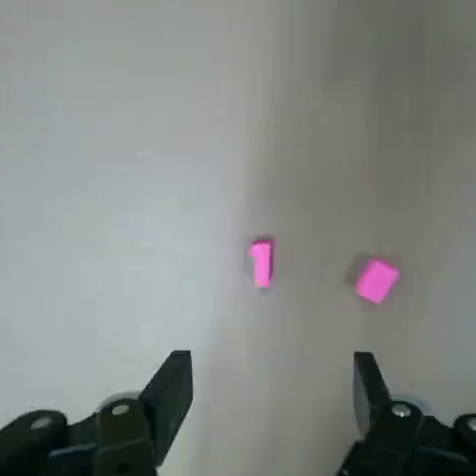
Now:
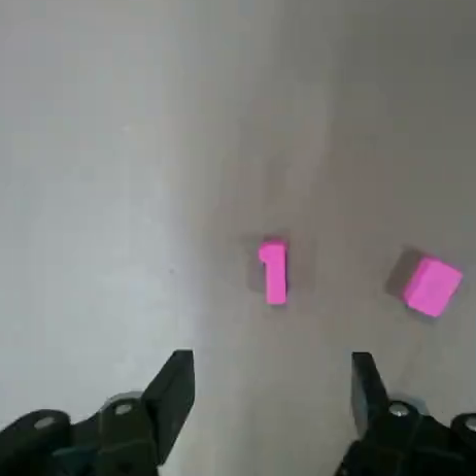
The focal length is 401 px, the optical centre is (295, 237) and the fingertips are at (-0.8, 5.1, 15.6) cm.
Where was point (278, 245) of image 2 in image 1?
[264, 245]
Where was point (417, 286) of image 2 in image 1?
[366, 280]
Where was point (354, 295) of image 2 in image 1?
[320, 285]
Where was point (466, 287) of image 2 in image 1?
[403, 283]
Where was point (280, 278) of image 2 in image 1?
[266, 270]
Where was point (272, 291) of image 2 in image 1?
[259, 280]
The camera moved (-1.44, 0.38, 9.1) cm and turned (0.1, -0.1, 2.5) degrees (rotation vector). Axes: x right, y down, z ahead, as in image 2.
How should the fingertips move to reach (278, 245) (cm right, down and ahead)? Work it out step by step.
In image 1: (264, 245)
Lens distortion: small
With the camera's turn undone = (264, 245) rotated by (-0.1, 0.1, -2.5) degrees = (265, 247)
Parallax in x = 265 - 278 = -13 px
Pixels from centre = 265 - 295 = -30 px
Depth = (focal length · move right - pixels from centre · move ahead) / parallax = (401 · (-1.44) - (-30) · 9.1) / (-13) = (-577.44 - (-273)) / (-13) = -304.44 / (-13) = 23.4 cm
Right of the camera = (x - centre x) · depth / focal length = (278 - 295) · 23.4 / 401 = -1.0 cm
Down from the camera = (y - centre y) · depth / focal length = (245 - 237) · 23.4 / 401 = 0.5 cm
Offset = (right, down, depth) - fingertips = (-1.0, 0.5, 23.4) - (-0.8, 5.1, 15.6) = (-0.2, -4.6, 7.8) cm
Is that point where the fingertips would close? no
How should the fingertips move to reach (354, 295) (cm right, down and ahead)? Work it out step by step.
In image 1: (320, 285)
Lens distortion: small
With the camera's turn undone = (320, 285) rotated by (-0.1, 0.1, -2.5) degrees = (323, 285)
Parallax in x = 323 - 354 = -31 px
Pixels from centre = 323 - 295 = 28 px
Depth = (focal length · move right - pixels from centre · move ahead) / parallax = (401 · (-1.44) - 28 · 9.1) / (-31) = (-577.44 - 254.8) / (-31) = -832.24 / (-31) = 26.8 cm
Right of the camera = (x - centre x) · depth / focal length = (354 - 295) · 26.8 / 401 = 3.9 cm
Down from the camera = (y - centre y) · depth / focal length = (295 - 237) · 26.8 / 401 = 3.9 cm
Offset = (right, down, depth) - fingertips = (3.9, 3.9, 26.8) - (-0.8, 5.1, 15.6) = (4.7, -1.2, 11.2) cm
Is that point where the fingertips would close? no
